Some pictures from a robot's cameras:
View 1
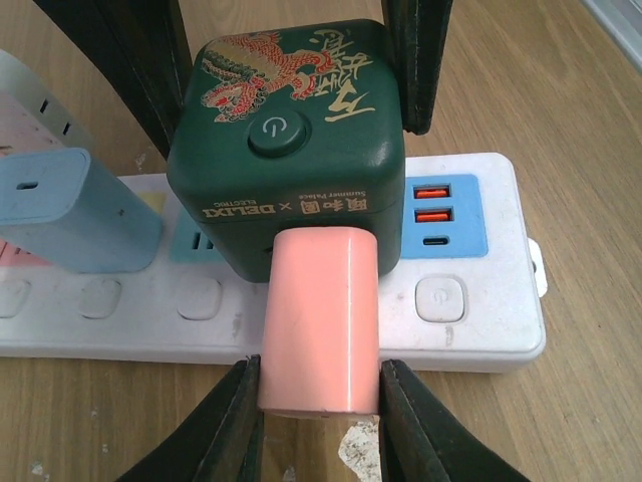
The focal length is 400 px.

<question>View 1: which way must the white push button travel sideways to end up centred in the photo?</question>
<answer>Left.</answer>
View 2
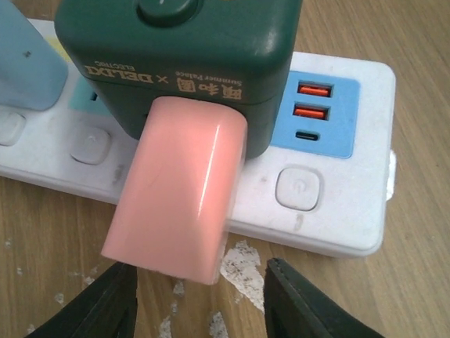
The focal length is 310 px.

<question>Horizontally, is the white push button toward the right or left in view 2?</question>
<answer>Right.</answer>
